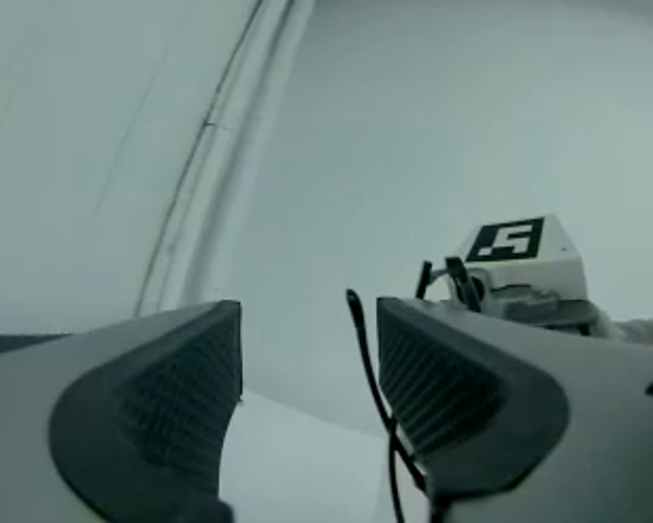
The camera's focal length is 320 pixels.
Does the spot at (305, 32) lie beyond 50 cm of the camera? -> yes
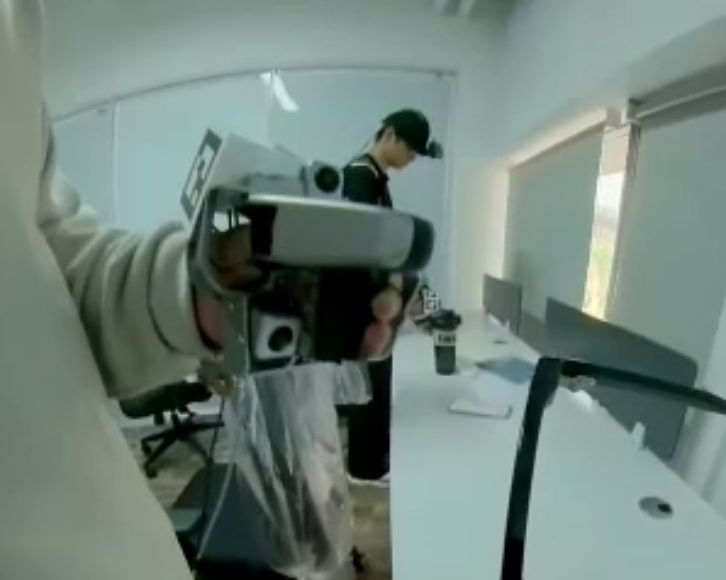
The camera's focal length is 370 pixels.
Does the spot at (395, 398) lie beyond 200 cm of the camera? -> no
